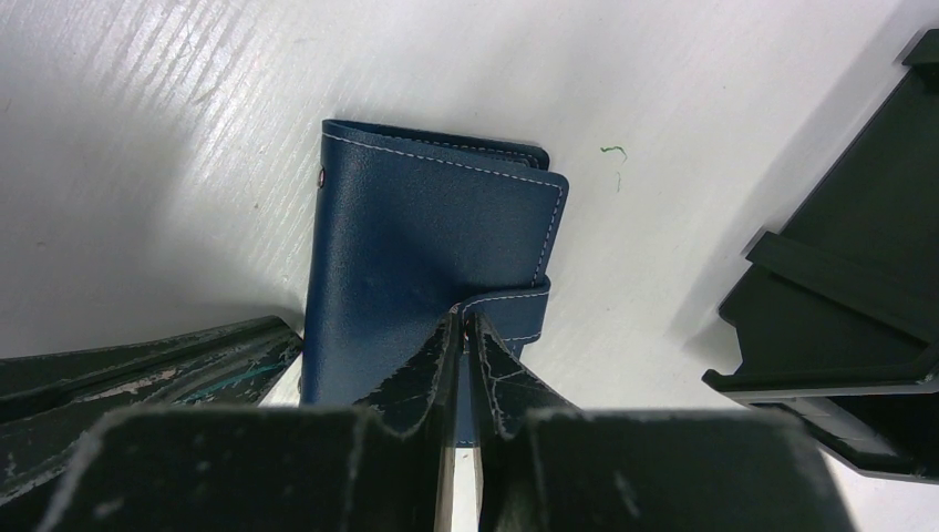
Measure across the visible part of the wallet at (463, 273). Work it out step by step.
True span: about 7.8 cm
Opposite edges: (313, 260), (549, 281)
Span in the image = sqrt((549 - 313)^2 + (281 - 260)^2) = 237 px
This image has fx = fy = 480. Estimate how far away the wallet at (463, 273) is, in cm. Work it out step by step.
Depth = focal length * true span / span in the image = 480 * 7.8 / 237 = 15.8 cm
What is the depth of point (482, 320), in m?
0.133
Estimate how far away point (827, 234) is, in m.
0.181
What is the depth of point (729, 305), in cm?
20.4
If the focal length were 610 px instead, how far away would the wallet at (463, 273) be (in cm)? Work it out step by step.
Depth = focal length * true span / span in the image = 610 * 7.8 / 237 = 20.1 cm
